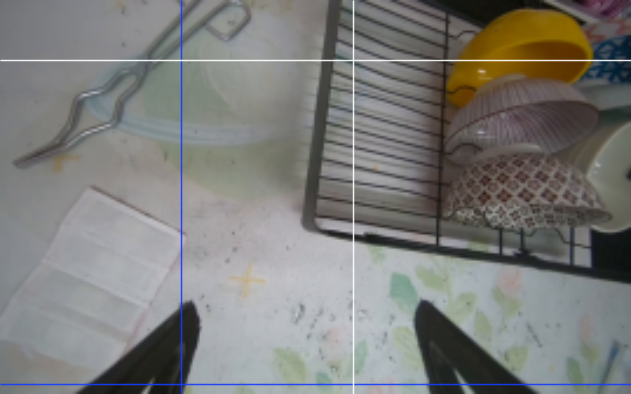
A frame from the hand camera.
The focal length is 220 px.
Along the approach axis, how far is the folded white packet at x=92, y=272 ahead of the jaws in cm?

It's 7.5 cm.

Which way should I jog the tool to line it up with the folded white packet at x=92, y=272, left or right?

Looks like left.

